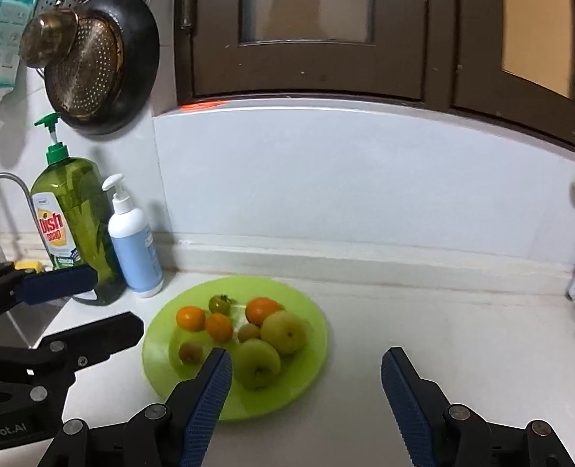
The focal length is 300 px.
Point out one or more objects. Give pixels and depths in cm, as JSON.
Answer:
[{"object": "green plate", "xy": [303, 375], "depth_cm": 28.6}, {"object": "white counter", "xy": [450, 326], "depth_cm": 35.5}]

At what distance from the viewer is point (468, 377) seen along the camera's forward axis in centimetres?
28.0

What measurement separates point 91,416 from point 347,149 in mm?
445

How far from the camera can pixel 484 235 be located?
15.21 inches

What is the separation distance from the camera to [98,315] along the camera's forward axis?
388 mm

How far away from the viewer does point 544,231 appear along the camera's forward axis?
0.358m

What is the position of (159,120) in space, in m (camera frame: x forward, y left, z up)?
(0.379, 0.181, 0.163)

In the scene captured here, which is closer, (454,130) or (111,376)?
(111,376)

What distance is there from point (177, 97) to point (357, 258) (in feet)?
1.229

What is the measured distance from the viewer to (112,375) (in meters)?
0.296

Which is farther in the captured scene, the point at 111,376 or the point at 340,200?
the point at 340,200

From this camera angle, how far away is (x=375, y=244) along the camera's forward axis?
1.402 ft

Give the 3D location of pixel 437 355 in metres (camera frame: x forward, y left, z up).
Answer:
(0.315, -0.184, -0.146)

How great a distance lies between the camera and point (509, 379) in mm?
265

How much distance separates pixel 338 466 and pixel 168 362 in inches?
8.52

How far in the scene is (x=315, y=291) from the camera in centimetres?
43.0

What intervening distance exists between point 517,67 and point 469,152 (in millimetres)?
196
